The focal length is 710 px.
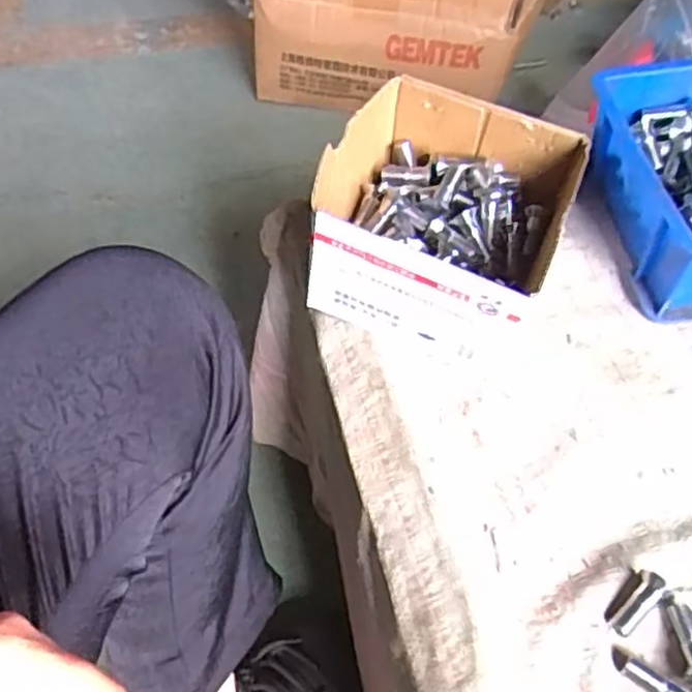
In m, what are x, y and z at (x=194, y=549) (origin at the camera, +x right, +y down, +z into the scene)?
(-0.085, 0.115, 0.396)

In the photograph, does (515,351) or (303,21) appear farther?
(303,21)

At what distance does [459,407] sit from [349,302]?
93 mm

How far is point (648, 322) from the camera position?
0.472m

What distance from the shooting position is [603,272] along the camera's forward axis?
505 mm

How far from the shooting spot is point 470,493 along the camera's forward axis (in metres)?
0.394

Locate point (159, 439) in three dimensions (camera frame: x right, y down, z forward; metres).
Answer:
(-0.091, 0.045, 0.343)

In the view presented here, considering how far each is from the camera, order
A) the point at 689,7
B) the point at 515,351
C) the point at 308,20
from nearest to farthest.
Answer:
the point at 515,351 < the point at 689,7 < the point at 308,20

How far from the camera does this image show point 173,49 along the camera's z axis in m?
1.180

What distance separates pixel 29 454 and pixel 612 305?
375 millimetres

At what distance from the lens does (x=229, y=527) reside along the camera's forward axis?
40.6cm

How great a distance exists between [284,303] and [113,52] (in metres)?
0.820

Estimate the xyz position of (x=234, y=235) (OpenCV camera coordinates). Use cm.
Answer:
(-14.4, -14.3, 91.8)

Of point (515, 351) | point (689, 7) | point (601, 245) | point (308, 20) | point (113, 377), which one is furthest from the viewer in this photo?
point (308, 20)

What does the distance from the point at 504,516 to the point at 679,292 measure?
19.4cm

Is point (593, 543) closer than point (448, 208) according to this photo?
Yes

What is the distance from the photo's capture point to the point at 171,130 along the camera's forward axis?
1.041 metres

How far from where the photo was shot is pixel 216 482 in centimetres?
38.4

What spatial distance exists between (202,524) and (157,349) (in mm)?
108

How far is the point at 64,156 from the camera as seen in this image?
3.267ft

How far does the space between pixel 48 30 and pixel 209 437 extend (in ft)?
3.413

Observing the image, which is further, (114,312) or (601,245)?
(601,245)

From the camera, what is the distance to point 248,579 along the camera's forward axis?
466 mm
